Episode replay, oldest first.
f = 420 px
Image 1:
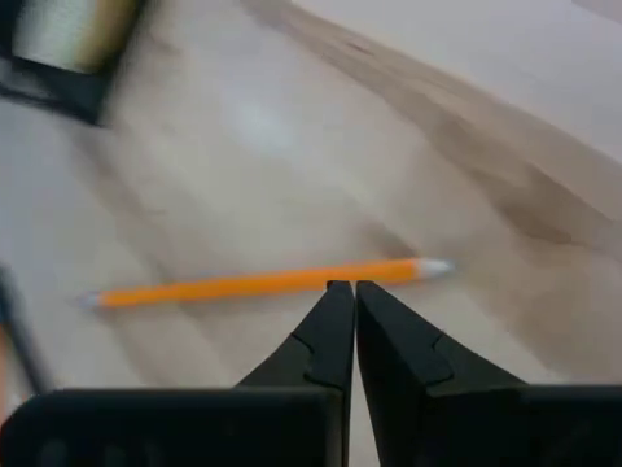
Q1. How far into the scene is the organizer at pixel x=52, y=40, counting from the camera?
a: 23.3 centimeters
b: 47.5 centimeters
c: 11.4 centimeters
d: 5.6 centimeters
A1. a: 23.3 centimeters

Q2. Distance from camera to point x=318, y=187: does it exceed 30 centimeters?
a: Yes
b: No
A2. b: No

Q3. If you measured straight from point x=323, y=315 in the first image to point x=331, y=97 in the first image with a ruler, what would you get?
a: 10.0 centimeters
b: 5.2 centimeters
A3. a: 10.0 centimeters

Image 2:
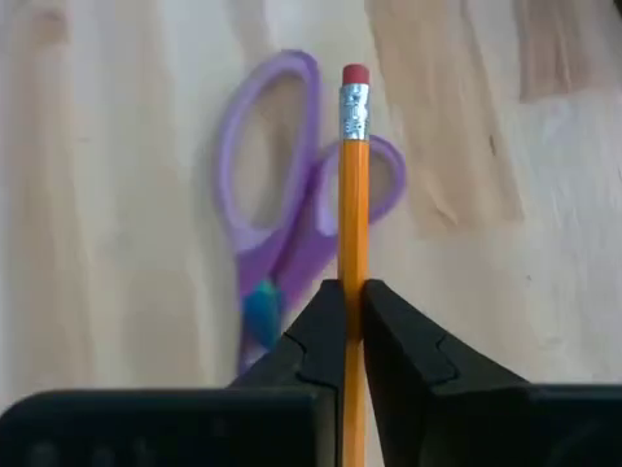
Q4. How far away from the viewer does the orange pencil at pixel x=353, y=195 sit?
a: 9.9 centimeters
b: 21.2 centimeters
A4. a: 9.9 centimeters

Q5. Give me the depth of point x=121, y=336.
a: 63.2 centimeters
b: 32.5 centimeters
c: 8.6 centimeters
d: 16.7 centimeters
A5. d: 16.7 centimeters

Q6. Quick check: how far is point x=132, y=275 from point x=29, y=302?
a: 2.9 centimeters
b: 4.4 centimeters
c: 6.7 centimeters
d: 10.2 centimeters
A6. b: 4.4 centimeters

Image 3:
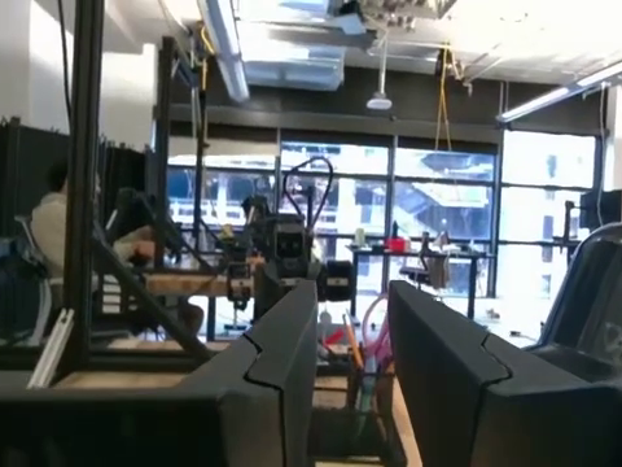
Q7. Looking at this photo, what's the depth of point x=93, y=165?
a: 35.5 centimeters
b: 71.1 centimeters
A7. b: 71.1 centimeters

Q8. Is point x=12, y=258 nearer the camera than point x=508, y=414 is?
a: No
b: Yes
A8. a: No

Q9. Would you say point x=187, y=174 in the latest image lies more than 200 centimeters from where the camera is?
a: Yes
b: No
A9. a: Yes

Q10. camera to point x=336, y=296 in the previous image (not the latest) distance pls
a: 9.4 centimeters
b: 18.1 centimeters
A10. a: 9.4 centimeters

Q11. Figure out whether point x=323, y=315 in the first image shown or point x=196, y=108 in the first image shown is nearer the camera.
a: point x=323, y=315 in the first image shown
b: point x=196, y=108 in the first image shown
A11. a: point x=323, y=315 in the first image shown

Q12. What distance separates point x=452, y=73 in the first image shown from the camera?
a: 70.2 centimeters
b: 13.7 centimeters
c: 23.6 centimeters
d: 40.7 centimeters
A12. b: 13.7 centimeters

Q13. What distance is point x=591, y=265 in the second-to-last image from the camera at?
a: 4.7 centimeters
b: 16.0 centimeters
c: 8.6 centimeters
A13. b: 16.0 centimeters

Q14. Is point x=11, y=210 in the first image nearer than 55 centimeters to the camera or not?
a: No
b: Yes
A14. b: Yes

